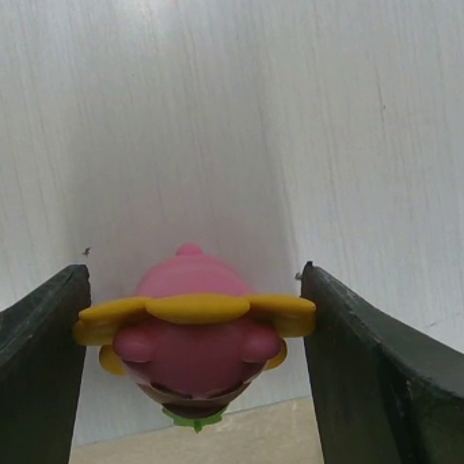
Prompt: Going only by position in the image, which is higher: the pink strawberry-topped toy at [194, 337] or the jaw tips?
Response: The jaw tips are higher in the image.

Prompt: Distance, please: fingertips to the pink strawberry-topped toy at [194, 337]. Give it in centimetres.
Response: Close to 3.5 cm.

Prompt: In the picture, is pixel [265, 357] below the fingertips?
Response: Yes.

